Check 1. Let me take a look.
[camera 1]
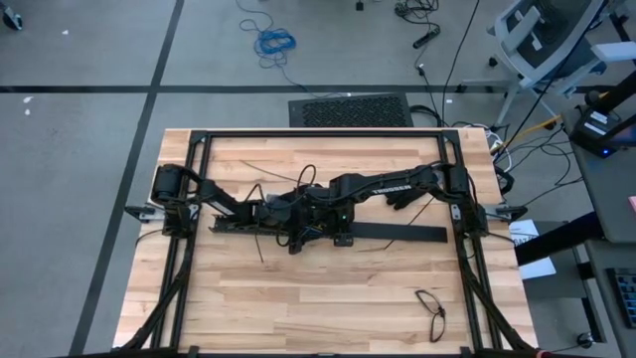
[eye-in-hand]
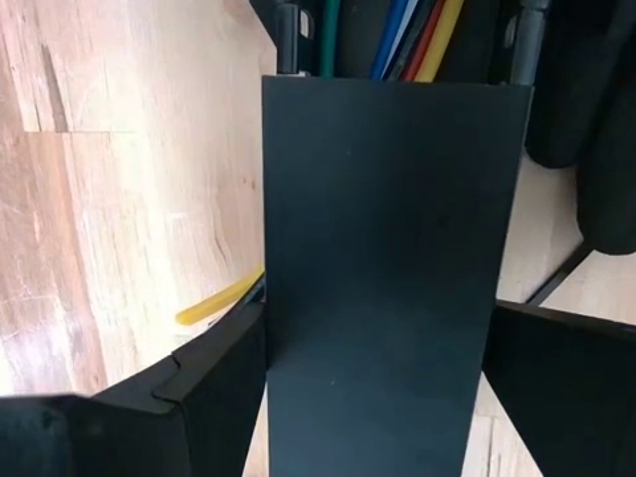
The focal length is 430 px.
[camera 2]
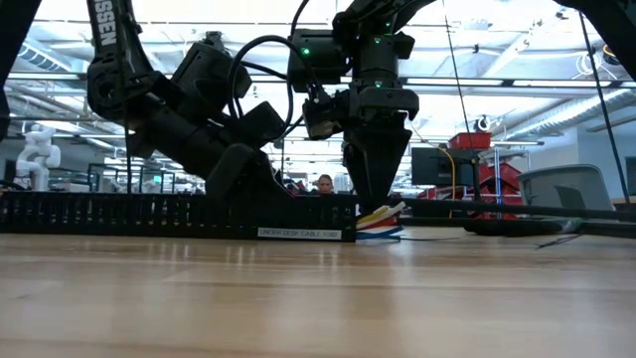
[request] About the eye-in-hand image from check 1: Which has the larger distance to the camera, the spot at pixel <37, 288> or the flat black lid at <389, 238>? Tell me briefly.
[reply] The spot at pixel <37, 288> is more distant.
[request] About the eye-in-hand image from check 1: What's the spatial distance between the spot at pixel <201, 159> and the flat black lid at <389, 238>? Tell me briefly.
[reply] The distance is about 0.082 metres.
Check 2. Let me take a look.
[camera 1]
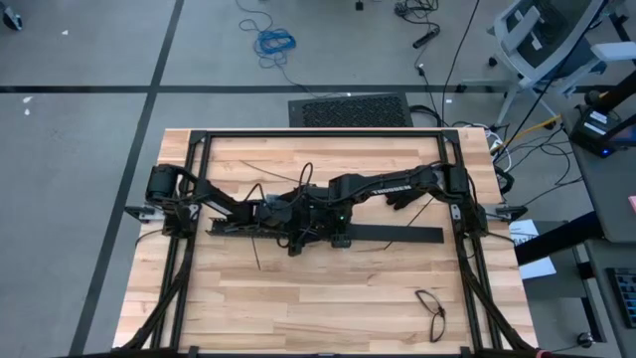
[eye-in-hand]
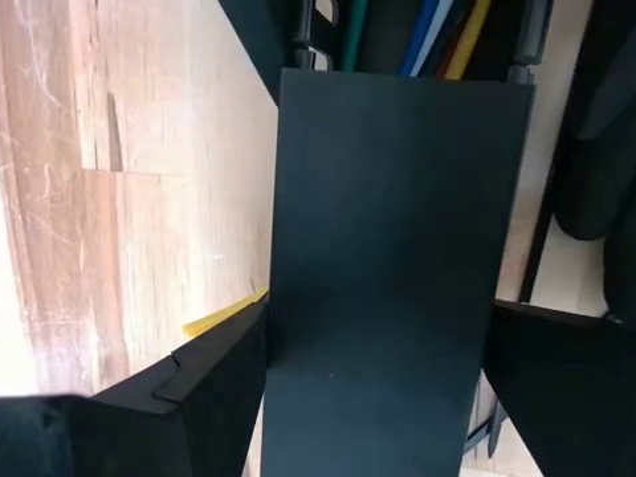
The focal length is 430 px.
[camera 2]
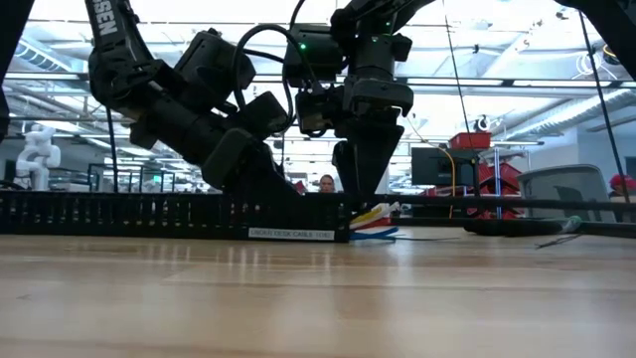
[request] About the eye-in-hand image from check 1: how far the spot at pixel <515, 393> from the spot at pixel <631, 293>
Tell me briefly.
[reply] It comes to 0.069 metres.
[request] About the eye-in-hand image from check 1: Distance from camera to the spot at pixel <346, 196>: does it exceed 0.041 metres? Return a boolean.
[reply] true
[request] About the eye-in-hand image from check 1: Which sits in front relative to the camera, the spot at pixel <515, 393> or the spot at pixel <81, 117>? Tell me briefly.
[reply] The spot at pixel <515, 393> is closer to the camera.
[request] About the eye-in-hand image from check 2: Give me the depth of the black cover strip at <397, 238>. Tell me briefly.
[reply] Its depth is about 0.089 metres.
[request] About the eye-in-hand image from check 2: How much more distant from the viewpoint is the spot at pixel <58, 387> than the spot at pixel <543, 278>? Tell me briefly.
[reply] The spot at pixel <58, 387> is farther by 0.056 metres.
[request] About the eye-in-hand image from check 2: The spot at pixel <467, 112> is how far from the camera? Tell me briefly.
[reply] Approximately 0.081 metres.
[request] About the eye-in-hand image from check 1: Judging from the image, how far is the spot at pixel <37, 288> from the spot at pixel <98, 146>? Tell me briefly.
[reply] About 0.066 metres, straight-line.
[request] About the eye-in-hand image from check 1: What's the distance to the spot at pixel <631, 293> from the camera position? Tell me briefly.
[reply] About 0.128 metres from the camera.
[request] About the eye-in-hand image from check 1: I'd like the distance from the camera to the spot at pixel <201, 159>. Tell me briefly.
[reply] Its depth is about 0.142 metres.
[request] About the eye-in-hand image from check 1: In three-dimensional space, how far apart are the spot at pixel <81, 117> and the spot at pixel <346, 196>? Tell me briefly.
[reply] 0.110 metres or so.
